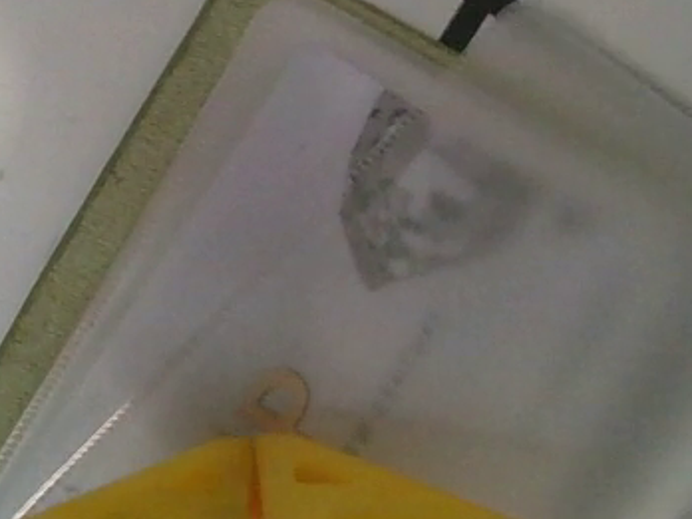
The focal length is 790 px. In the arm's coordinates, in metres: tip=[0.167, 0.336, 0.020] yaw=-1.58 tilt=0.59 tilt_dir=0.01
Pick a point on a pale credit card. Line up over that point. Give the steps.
Pale credit card: at (396, 281)
Where the gripper would land: (254, 460)
Error right in the picture ~ 0.019 m
Error up in the picture ~ 0.023 m
Picture right, in the arm's axes = (cos(yaw), sin(yaw)) = (cos(-1.58), sin(-1.58)) = (-0.009, -1.000)
Picture up, in the arm's axes = (-sin(yaw), cos(yaw)) = (1.000, -0.009)
Move = error right * picture right + error up * picture up = 0.019 * (-0.009, -1.000) + 0.023 * (1.000, -0.009) = (0.023, -0.019) m
New position = tip + move = (0.167, 0.336) + (0.023, -0.019) = (0.190, 0.317) m
Length of the move = sqrt(0.023**2 + (-0.019)**2) = 0.030 m
Lined up before moving (within 0.02 m)? 0.030 >= 0.02, so no
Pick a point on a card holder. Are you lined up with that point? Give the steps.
Card holder: at (100, 243)
Where the gripper would land: (254, 460)
Error right in the picture ~ -0.019 m
Error up in the picture ~ 0.029 m
Picture right, in the arm's axes = (cos(yaw), sin(yaw)) = (cos(-1.58), sin(-1.58)) = (-0.009, -1.000)
Picture up, in the arm's axes = (-sin(yaw), cos(yaw)) = (1.000, -0.009)
Move = error right * picture right + error up * picture up = -0.019 * (-0.009, -1.000) + 0.029 * (1.000, -0.009) = (0.029, 0.019) m
New position = tip + move = (0.167, 0.336) + (0.029, 0.019) = (0.196, 0.355) m
Length of the move = sqrt(0.029**2 + 0.019**2) = 0.035 m
Lined up (within 0.02 m)? 0.035 >= 0.02, so no
